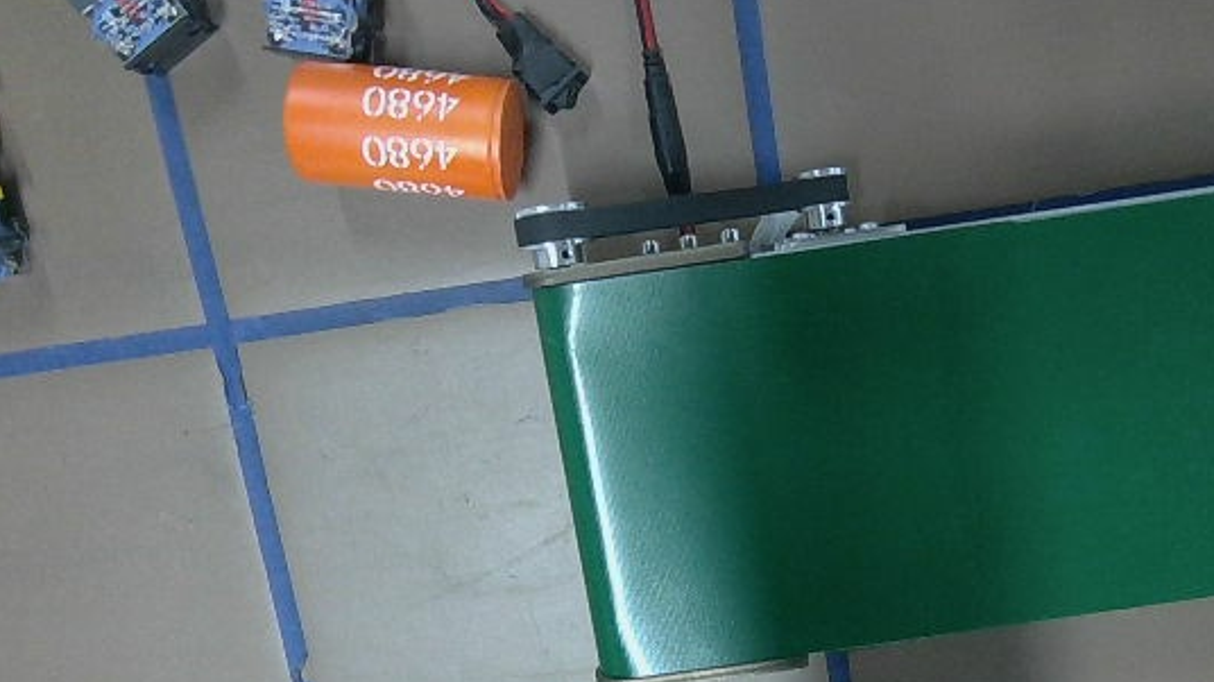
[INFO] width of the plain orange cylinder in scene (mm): 45
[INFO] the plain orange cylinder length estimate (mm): 87
